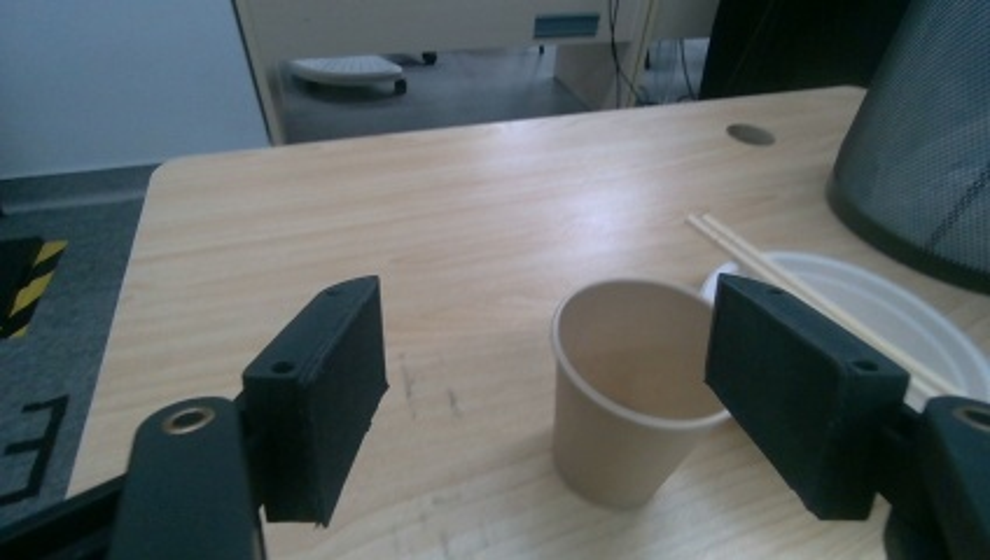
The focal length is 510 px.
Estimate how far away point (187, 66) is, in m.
1.25
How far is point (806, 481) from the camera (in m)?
0.07
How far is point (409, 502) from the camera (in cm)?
21.8
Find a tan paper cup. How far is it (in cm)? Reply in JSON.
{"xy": [626, 381], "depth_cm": 24.4}
